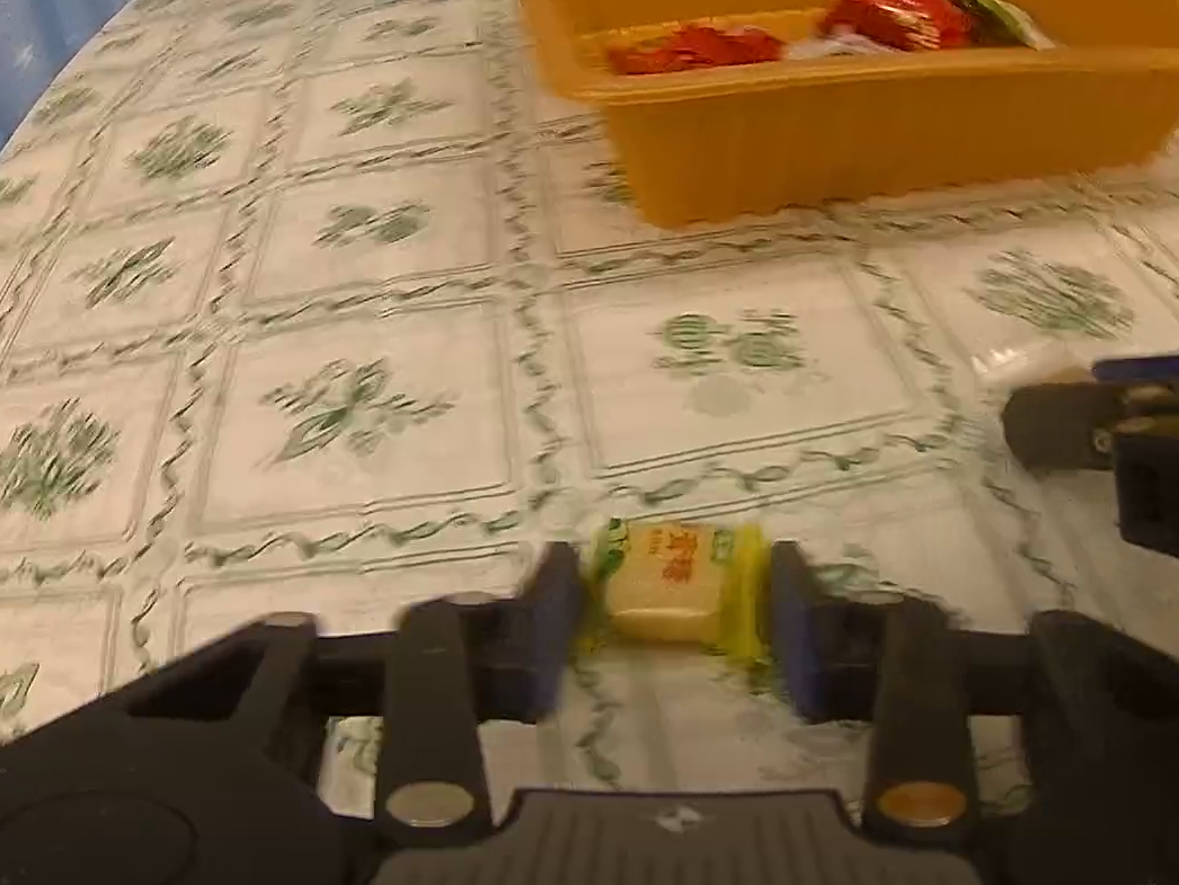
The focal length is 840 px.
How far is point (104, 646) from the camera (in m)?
0.154
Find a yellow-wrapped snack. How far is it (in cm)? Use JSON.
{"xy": [664, 580], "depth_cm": 15.3}
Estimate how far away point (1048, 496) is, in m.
0.186
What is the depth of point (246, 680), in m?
0.080
